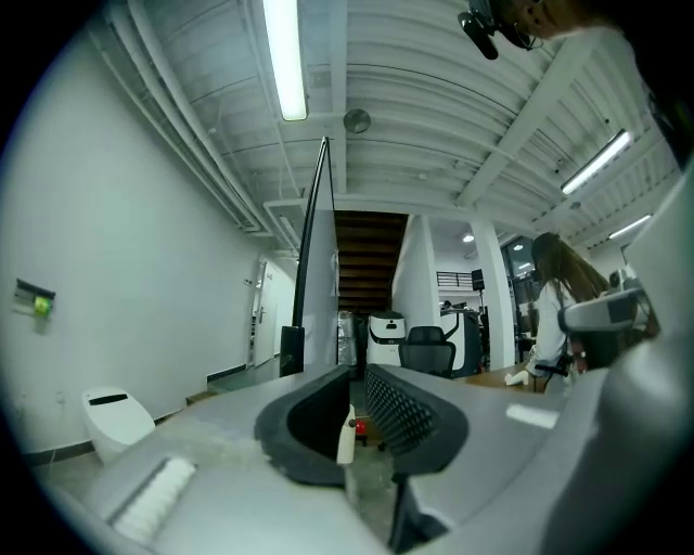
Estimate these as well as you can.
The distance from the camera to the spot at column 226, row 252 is 2.01 meters.
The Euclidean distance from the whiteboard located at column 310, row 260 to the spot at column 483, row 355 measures 2.82 meters.
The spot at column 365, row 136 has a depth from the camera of 1.28 meters.
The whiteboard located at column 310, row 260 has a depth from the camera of 0.32 meters.
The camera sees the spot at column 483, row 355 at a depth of 1.90 meters.
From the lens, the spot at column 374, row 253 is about 2.81 meters away.
